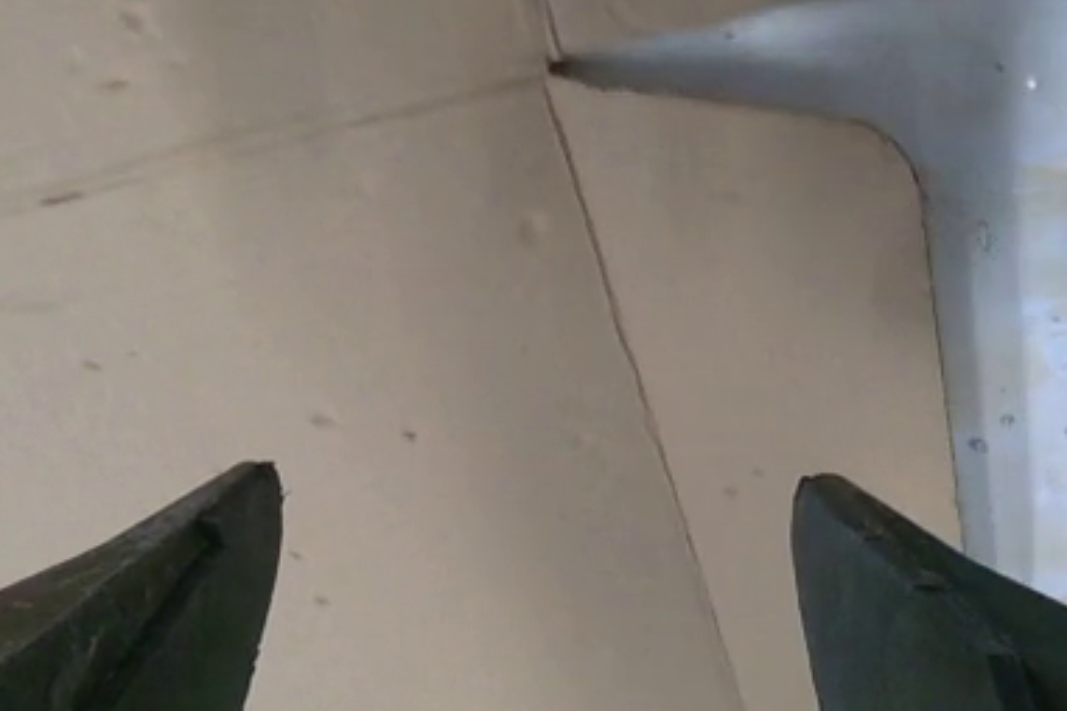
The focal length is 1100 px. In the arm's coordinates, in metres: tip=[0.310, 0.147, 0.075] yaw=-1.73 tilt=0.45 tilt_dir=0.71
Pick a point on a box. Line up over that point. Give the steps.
Box: at (124, 146)
Going straight down, the gripper lands at: (649, 282)
Error right in the image: about -0.110 m
Error up in the image: about 0.010 m
Image right, in the arm's axes = (cos(yaw), sin(yaw)) = (cos(-1.73), sin(-1.73)) = (-0.159, -0.987)
Image up, in the arm's axes = (-sin(yaw), cos(yaw)) = (0.987, -0.159)
Move = error right * image right + error up * image up = -0.110 * (-0.159, -0.987) + 0.010 * (0.987, -0.159) = (0.027, 0.107) m
New position = tip + move = (0.310, 0.147) + (0.027, 0.107) = (0.337, 0.254) m
Distance to move = sqrt(0.027^2 + 0.107^2) = 0.110 m
Lined up to begin with (within 0.02 m)? 0.110 >= 0.02, so no
